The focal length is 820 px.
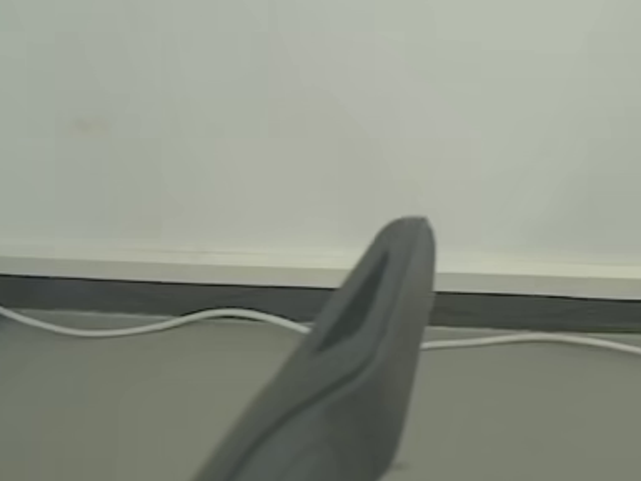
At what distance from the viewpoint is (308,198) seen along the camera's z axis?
0.749 meters

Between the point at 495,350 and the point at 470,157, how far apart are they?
193 mm

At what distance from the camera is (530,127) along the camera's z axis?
24.01 inches

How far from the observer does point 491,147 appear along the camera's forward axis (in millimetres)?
637

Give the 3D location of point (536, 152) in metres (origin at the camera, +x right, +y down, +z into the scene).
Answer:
(0.162, -0.067, 0.622)

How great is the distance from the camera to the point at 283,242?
79.6 cm

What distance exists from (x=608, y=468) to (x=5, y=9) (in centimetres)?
59.0

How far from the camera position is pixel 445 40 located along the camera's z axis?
58.9 cm

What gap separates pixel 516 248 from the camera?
0.699m

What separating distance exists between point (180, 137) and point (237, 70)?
98 millimetres

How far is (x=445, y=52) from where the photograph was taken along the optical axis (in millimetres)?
596

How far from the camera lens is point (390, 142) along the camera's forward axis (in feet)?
2.202

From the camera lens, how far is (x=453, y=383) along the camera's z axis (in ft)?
2.378

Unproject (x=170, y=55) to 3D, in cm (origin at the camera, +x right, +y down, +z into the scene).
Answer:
(-11.3, -14.6, 69.6)

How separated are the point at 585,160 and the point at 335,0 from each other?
0.220 m

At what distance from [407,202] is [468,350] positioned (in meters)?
0.151

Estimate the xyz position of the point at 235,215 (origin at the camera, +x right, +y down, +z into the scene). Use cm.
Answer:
(-7.2, -2.4, 79.4)

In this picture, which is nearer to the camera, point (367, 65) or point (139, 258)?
point (367, 65)

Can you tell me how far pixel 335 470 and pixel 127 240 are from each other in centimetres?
80.9
